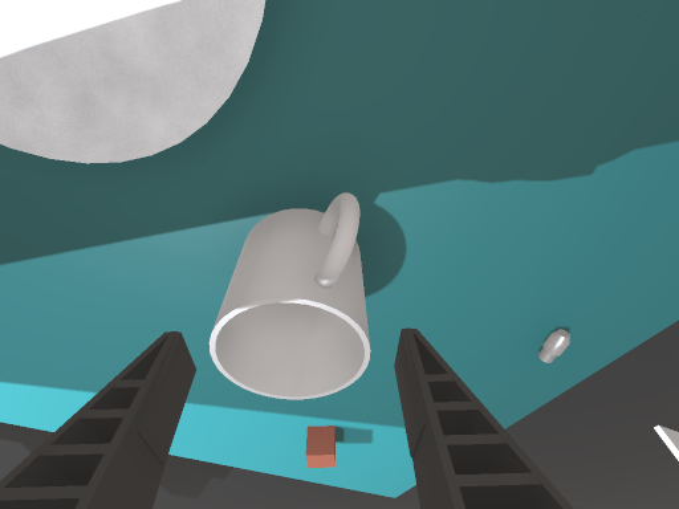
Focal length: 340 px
Length of the straight line joining the mug @ (288, 332) and the cube @ (321, 447) in millimeters? A rough figure will do. Write numbers in words. Two hundred three millimetres.
Distance of pixel (211, 321) from the lens in millimeters? A rough figure will do. Write numbers in words. Two hundred eighty-eight millimetres.
In this picture, how far from the camera is pixel (207, 261) in millimeters? A rough figure will do. Write numbers in words. Two hundred fifty millimetres.
For this image, determine the depth of pixel (218, 414). (Unit: millimeters) A rough figure will do. Write numbers in words. Three hundred seventy-five millimetres.
